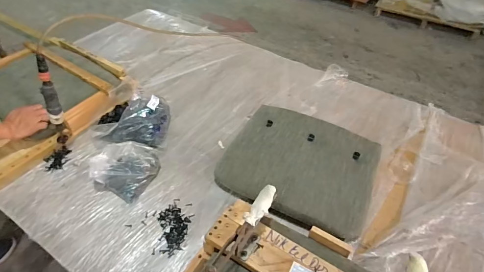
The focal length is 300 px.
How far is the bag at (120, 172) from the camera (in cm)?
89.8
